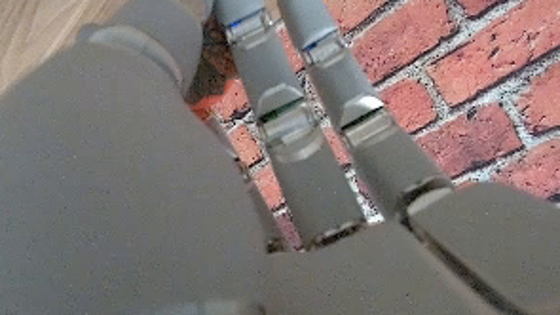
Kindly provide the distance between the spot at pixel (x=528, y=57) and the spot at pixel (x=420, y=37). Report lengths in inches. Roughly is fine. Answer in a sentence.
The straight-line distance between the spot at pixel (x=528, y=57) and the spot at pixel (x=420, y=37) is 4 inches.
Give me the direct distance from the spot at pixel (x=538, y=105) to the spot at pixel (x=481, y=112). Report lengths in inches. Roughly is fine. Answer in a sentence.
Between the spot at pixel (x=538, y=105) and the spot at pixel (x=481, y=112), the distance is 2 inches.
Distance from the spot at pixel (x=549, y=31) to the spot at pixel (x=500, y=67) in inches? Roughly is fine. Answer in a sentence.
The distance of the spot at pixel (x=500, y=67) from the spot at pixel (x=549, y=31) is about 2 inches.
